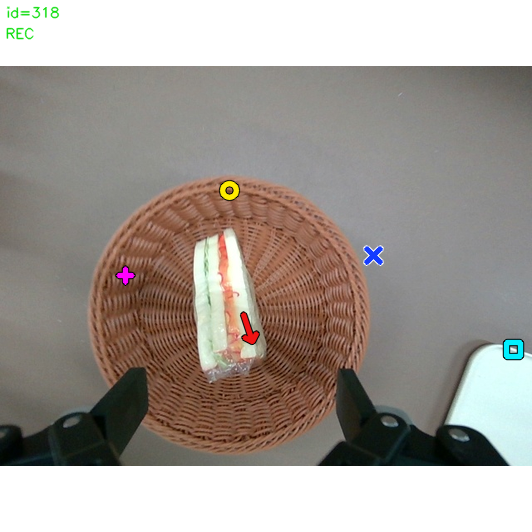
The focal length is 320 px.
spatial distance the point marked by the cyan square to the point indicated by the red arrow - 34 cm.
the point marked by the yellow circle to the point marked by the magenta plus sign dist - 15 cm.
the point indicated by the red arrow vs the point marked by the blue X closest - The point indicated by the red arrow.
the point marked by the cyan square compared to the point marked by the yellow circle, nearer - The point marked by the yellow circle.
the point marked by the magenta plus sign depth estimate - 35 cm.
